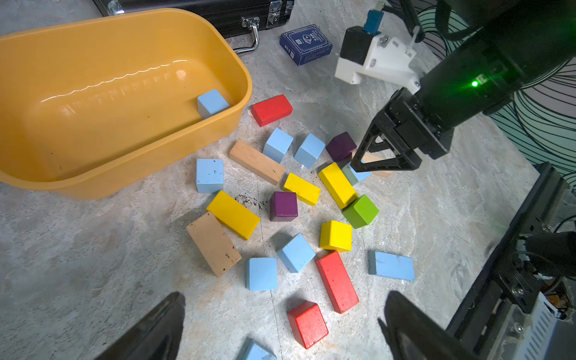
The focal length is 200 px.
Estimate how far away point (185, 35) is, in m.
0.28
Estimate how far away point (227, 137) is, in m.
0.29
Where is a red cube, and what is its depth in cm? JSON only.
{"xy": [307, 323], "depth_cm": 20.6}
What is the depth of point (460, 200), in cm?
37.6
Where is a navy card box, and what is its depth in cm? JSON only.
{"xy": [305, 43], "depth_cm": 38.0}
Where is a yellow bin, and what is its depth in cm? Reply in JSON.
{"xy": [246, 81], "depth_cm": 25.4}
